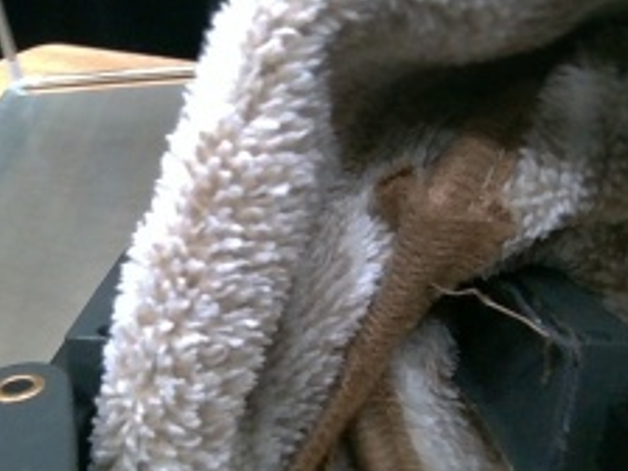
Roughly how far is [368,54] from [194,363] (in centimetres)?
4.1

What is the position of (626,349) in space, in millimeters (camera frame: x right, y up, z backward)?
(38, -14, -76)

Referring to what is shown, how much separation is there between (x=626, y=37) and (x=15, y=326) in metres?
0.281

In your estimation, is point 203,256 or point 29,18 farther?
point 29,18

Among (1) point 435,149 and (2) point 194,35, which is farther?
(2) point 194,35

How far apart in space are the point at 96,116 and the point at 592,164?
0.474m

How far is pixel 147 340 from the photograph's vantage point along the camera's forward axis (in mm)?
66

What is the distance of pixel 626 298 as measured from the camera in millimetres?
96

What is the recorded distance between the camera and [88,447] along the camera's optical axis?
0.068 m

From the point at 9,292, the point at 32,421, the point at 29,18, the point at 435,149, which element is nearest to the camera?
the point at 32,421

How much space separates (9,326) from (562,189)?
273 millimetres

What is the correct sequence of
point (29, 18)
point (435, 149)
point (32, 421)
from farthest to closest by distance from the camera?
point (29, 18) → point (435, 149) → point (32, 421)

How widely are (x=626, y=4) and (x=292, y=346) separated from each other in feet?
0.194

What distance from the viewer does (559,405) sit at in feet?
0.258

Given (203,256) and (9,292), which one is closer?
(203,256)

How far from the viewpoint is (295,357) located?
0.081m

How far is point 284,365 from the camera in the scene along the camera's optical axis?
8.1 cm

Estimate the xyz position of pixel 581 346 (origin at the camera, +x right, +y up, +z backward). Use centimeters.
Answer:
(3.3, -1.4, -7.6)

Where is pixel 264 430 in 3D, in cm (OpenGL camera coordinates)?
(-0.7, -2.6, -7.9)

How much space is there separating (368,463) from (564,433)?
2.9cm

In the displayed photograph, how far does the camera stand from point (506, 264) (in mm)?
93

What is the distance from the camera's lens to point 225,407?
0.067 meters

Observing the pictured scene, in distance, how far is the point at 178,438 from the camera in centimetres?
6.5
